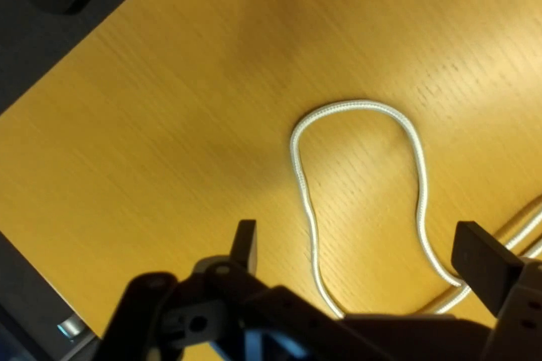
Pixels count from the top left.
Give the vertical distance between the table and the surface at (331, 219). 0.0 centimeters
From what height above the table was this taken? 26.3 centimeters
